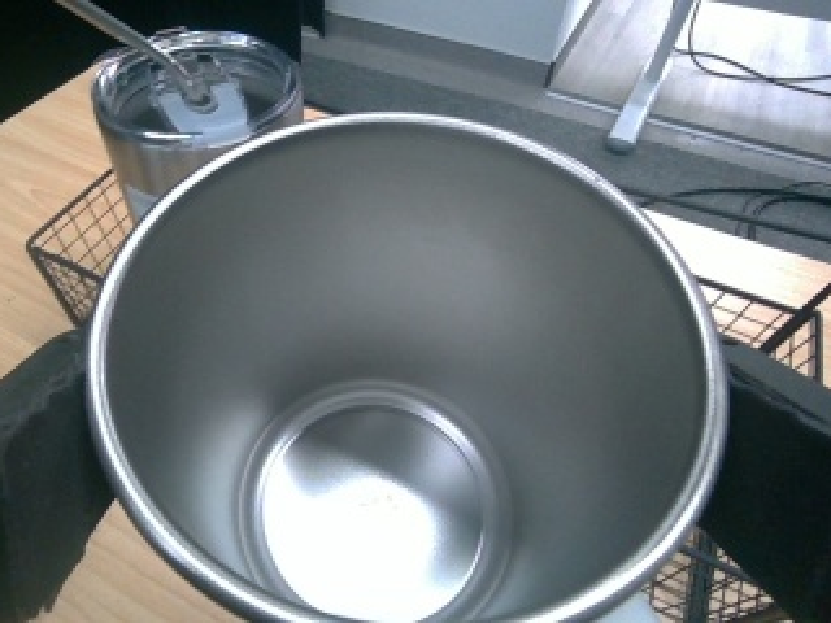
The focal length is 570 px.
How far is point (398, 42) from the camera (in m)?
1.828
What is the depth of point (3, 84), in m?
0.776
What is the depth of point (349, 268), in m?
0.109
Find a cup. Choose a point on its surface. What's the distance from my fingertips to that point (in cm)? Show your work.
Where the fingertips would meet: at (381, 343), depth ≈ 11.2 cm
Cup: at (512, 284), depth ≈ 10.1 cm
Ahead = object depth - fingertip depth = 10.1 - 11.2 = -1.1 cm
Right of the fingertips ≈ 2.3 cm
Down from the fingertips ≈ -1.1 cm
Distance = sqrt(ahead^2 + right^2 + down^2) = sqrt((-1.1)^2 + 2.3^2 + (-1.1)^2) = 2.8 cm
